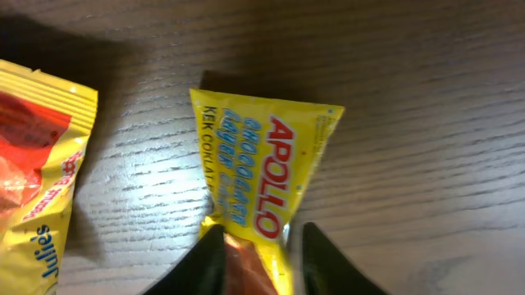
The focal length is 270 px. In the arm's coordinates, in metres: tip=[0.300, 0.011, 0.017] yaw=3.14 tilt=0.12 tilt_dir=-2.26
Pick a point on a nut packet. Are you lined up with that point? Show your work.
Nut packet: pixel (47, 105)
Spot straight below the gripper: (259, 243)
Offset right in the picture: about -0.064 m
Offset up in the picture: about 0.049 m
Picture right, in the arm's axes = (cos(yaw), sin(yaw)) = (cos(3.14), sin(3.14)) = (-1.000, 0.002)
Picture up, in the arm's axes = (-sin(yaw), cos(yaw)) = (-0.002, -1.000)
Move = offset right * picture right + offset up * picture up = -0.064 * (-1.000, 0.002) + 0.049 * (-0.002, -1.000) = (0.064, -0.049) m
New position = tip + move = (0.300, 0.011) + (0.064, -0.049) = (0.364, -0.038) m
Distance to move = sqrt(0.064^2 + (-0.049)^2) = 0.081 m
Lined up (within 0.02 m)? 0.081 >= 0.02, so no
